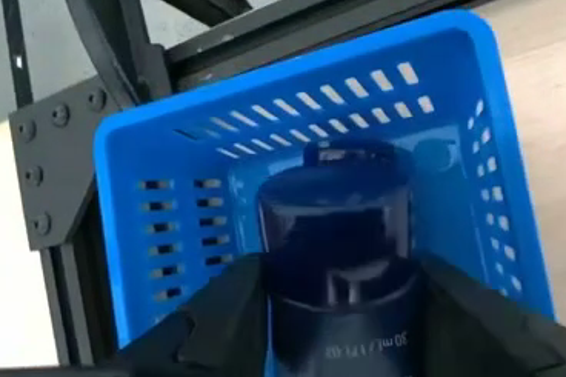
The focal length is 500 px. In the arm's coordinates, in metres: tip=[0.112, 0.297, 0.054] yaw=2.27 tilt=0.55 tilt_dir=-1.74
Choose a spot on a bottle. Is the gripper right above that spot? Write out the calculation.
Bottle: pixel (339, 266)
Where the gripper would land: (333, 265)
Error right in the image ~ 0.008 m
Error up in the image ~ 0.003 m
Image right, in the arm's axes = (cos(yaw), sin(yaw)) = (cos(2.27), sin(2.27)) = (-0.644, 0.765)
Image up, in the arm's axes = (-sin(yaw), cos(yaw)) = (-0.765, -0.644)
Move = error right * image right + error up * image up = 0.008 * (-0.644, 0.765) + 0.003 * (-0.765, -0.644) = (-0.007, 0.004) m
Goal = tip + move = (0.112, 0.297) + (-0.007, 0.004) = (0.105, 0.301) m
Length of the move = sqrt((-0.007)**2 + 0.004**2) = 0.008 m
Lined up (within 0.02 m)? 0.008 < 0.02, so yes
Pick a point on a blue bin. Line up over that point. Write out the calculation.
Blue bin: pixel (403, 86)
Where the gripper would land: (333, 265)
Error right in the image ~ 0.010 m
Error up in the image ~ 0.046 m
Image right, in the arm's axes = (cos(yaw), sin(yaw)) = (cos(2.27), sin(2.27)) = (-0.644, 0.765)
Image up, in the arm's axes = (-sin(yaw), cos(yaw)) = (-0.765, -0.644)
Move = error right * image right + error up * image up = 0.010 * (-0.644, 0.765) + 0.046 * (-0.765, -0.644) = (-0.042, -0.022) m
Goal = tip + move = (0.112, 0.297) + (-0.042, -0.022) = (0.070, 0.275) m
Length of the move = sqrt((-0.042)**2 + (-0.022)**2) = 0.047 m
Lined up before the move (within 0.02 m)? 0.047 >= 0.02, so no
